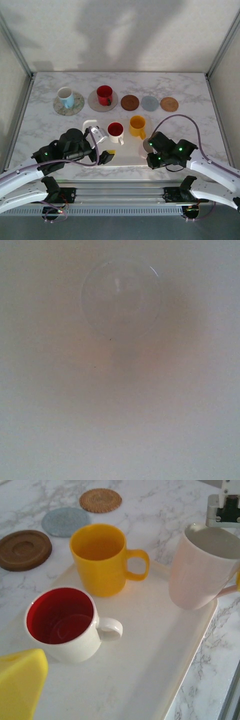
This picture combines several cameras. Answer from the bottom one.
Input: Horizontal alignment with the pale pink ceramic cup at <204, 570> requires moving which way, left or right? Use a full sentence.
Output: In the photo, the pale pink ceramic cup at <204, 570> is found to the right of the gripper.
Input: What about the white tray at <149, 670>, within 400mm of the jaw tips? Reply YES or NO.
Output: YES
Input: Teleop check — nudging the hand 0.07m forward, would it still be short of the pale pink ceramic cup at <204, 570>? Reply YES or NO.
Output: YES
